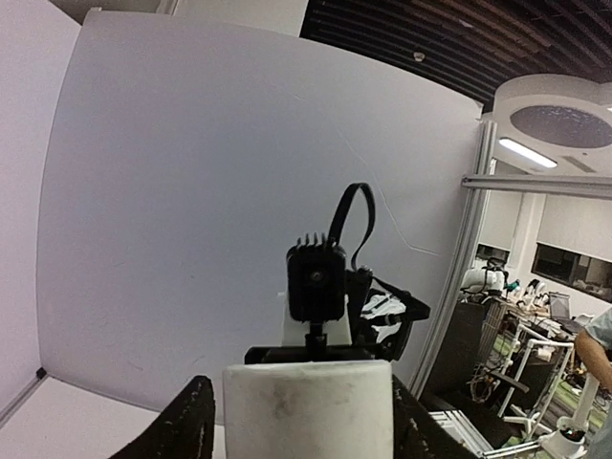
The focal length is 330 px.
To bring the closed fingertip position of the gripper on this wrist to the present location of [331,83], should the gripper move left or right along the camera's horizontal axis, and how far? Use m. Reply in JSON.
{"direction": "right", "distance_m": 0.074}

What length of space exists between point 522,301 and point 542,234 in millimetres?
3354

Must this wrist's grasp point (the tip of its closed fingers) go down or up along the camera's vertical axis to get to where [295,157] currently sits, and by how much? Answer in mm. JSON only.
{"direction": "up", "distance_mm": 194}

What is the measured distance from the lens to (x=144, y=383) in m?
0.709

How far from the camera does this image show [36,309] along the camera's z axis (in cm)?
65.0

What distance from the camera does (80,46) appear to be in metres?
0.581

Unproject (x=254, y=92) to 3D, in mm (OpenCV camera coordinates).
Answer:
(-91, -281, 653)

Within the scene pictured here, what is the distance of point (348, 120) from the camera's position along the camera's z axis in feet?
2.249

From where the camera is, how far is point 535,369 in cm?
196.1

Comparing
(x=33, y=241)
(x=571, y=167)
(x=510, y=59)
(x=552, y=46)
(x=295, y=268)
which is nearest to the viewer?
(x=295, y=268)

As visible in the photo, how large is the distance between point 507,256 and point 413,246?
4.844 meters

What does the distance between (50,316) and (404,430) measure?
3.005 ft

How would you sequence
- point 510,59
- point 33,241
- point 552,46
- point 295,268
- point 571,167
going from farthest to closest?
1. point 571,167
2. point 510,59
3. point 552,46
4. point 33,241
5. point 295,268

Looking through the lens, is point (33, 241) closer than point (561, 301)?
Yes

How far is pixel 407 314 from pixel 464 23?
2.214 metres

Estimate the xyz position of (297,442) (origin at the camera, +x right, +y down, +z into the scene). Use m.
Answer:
(0.000, 0.058, 0.074)

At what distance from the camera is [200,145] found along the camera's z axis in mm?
656

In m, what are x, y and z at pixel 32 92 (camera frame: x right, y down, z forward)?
(-0.567, -0.281, 0.494)

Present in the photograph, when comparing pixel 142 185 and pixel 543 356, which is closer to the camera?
pixel 142 185

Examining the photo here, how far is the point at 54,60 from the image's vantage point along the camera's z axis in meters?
0.530

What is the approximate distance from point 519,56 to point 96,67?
8.722 ft

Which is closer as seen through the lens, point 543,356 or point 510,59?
point 510,59

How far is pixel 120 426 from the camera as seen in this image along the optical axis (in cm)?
59.5

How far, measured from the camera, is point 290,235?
0.706 meters

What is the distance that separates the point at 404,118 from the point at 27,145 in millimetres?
863

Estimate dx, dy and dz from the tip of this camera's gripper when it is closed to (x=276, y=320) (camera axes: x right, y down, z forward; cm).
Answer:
(-4.9, 17.2, 63.7)

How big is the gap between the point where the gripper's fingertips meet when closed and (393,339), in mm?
503
